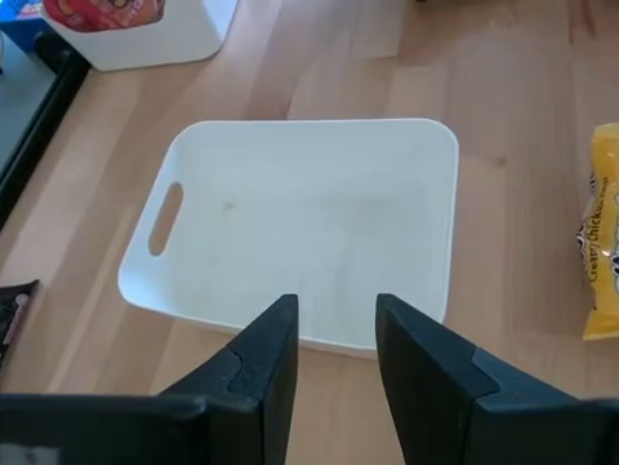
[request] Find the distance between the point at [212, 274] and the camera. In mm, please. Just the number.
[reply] 331
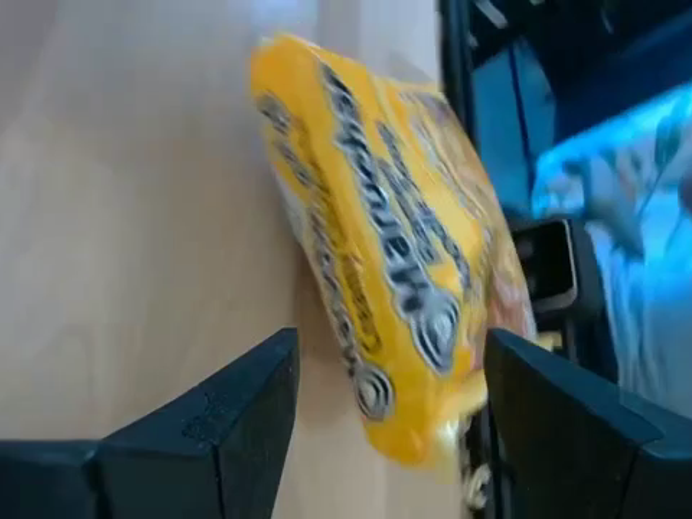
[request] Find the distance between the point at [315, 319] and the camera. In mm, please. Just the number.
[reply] 170
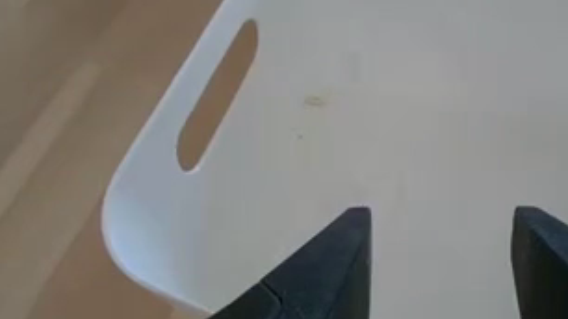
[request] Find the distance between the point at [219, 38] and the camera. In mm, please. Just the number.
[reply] 184
